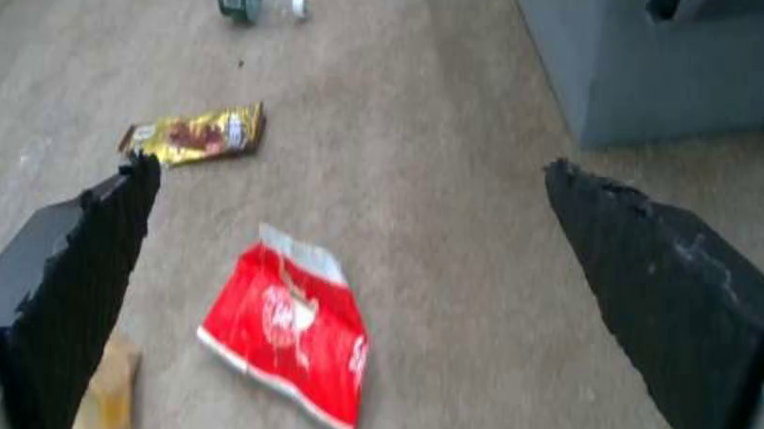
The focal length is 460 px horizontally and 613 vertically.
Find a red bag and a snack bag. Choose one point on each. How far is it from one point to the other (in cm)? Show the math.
Red bag: at (283, 322), depth ≈ 40.0 cm
Snack bag: at (222, 133), depth ≈ 62.0 cm
Offset in the image plane ≈ 16.8 cm
Depth offset = 62.0 - 40.0 = 22.0 cm
Straight-line distance = √(offset in the image plane² + depth offset²) = √(16.8² + 22.0²) = 27.7 cm
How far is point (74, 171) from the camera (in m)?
0.662
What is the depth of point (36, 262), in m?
0.078
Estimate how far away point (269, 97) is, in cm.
66.1
